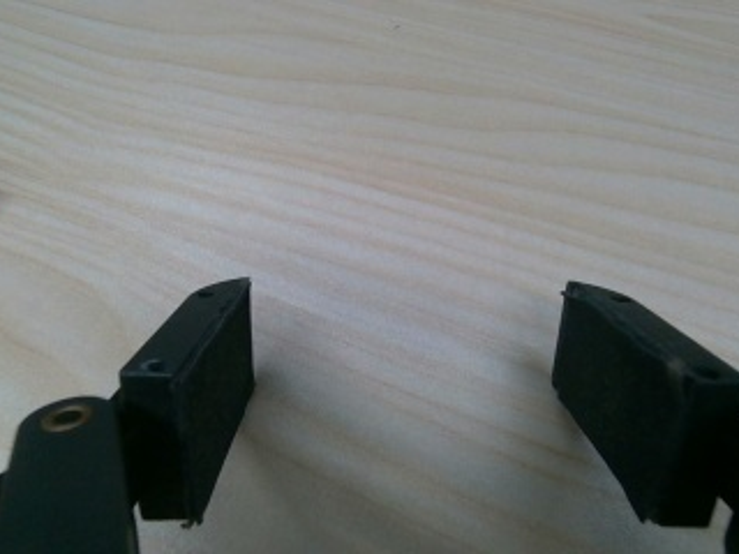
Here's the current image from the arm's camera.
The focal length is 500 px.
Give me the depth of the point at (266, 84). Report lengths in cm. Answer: Approximately 15.3 cm
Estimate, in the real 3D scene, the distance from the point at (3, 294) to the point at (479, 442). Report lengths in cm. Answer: Approximately 11.2 cm
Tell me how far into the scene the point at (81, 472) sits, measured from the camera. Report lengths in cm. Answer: Approximately 5.3 cm
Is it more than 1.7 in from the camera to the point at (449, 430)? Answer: Yep
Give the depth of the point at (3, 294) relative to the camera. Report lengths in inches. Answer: Approximately 4.5 in
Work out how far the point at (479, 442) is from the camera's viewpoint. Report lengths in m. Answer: Approximately 0.100 m
